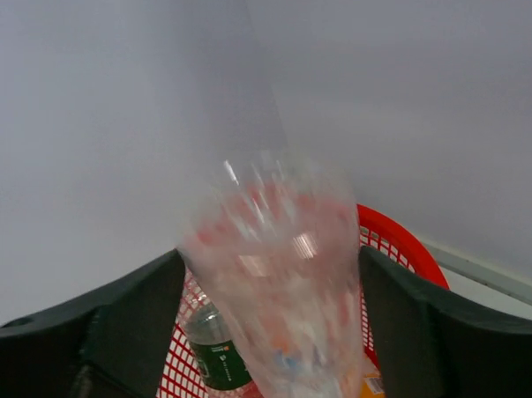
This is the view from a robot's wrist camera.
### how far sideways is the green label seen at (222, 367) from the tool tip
left 0.045 m

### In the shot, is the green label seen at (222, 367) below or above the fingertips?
below

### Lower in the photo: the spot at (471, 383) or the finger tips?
the spot at (471, 383)

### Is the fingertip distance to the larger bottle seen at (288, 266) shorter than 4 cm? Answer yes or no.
yes

